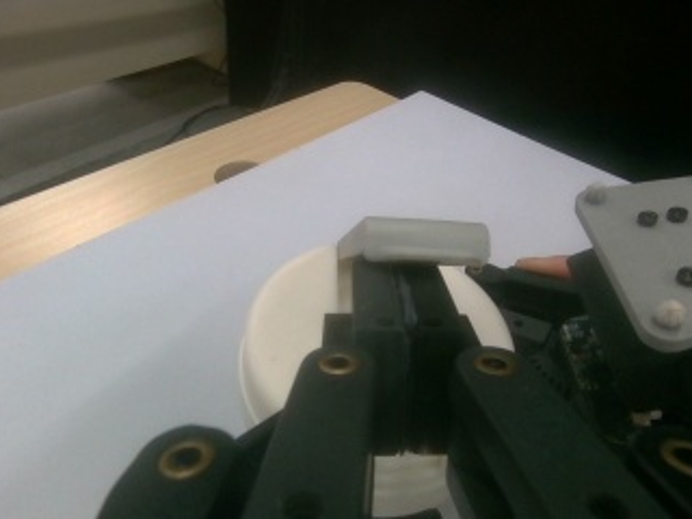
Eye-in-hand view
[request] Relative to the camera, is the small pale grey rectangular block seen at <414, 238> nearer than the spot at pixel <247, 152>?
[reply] Yes.
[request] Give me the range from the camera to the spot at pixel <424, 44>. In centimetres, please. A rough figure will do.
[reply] I'd say 84 centimetres.
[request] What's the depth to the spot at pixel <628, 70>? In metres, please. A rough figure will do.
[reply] Close to 0.58 metres.
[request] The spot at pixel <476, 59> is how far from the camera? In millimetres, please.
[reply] Looks like 762 millimetres.
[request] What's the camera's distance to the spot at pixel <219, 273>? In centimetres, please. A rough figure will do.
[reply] Its depth is about 30 centimetres.
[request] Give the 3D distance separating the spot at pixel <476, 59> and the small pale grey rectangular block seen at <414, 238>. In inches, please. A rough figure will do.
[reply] ~30 inches
